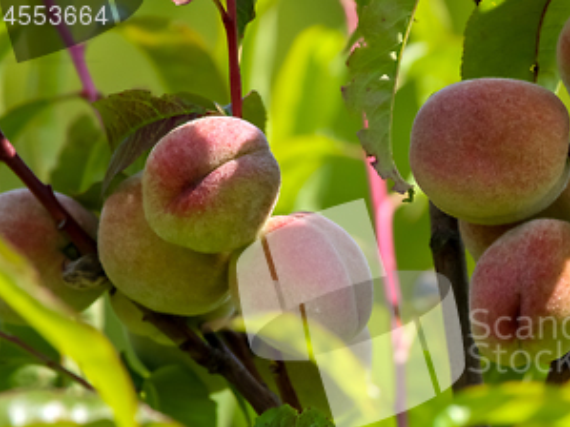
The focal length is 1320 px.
the peach near (490,149), width
Give it in m. Digits only.
0.058

What distance is the peach near (490,149) from the camera at? Give it in m. Digits only.
0.488

how long is the yellow-green peach near (157,260)
Give it in m. Digits only.
0.060

